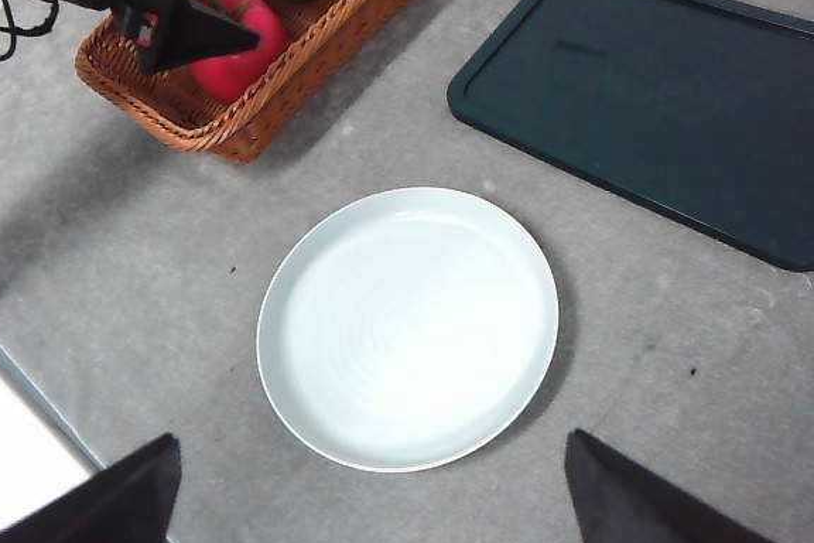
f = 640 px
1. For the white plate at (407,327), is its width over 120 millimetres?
Yes
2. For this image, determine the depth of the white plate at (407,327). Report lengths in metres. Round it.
0.39 metres
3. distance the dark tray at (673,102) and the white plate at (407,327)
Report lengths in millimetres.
223 millimetres
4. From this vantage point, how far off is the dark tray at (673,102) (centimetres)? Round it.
41 centimetres
